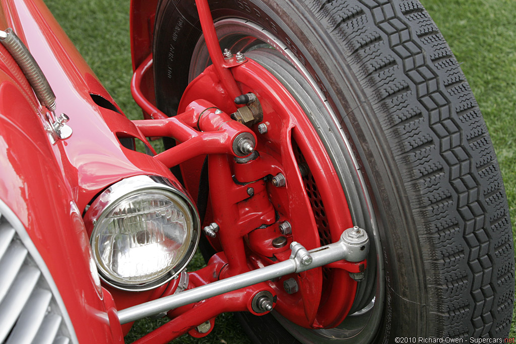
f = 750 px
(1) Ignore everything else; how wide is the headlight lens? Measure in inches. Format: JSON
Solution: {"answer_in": 6.0}
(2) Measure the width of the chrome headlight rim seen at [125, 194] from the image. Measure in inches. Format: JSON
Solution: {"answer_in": 5.9}
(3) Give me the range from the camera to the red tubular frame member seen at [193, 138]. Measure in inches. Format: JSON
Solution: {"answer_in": 45.9}
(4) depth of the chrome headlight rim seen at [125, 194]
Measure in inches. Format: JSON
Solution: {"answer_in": 38.7}
